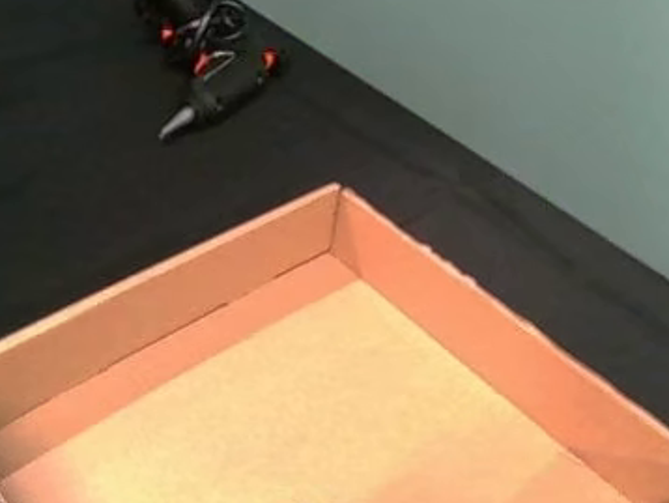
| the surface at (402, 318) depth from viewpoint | 35.5 centimeters. |
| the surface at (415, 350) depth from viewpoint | 34.1 centimeters. |
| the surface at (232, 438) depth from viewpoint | 29.0 centimeters. |
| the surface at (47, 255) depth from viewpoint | 35.1 centimeters. |
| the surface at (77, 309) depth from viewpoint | 27.7 centimeters. |
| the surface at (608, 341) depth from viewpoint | 36.5 centimeters. |
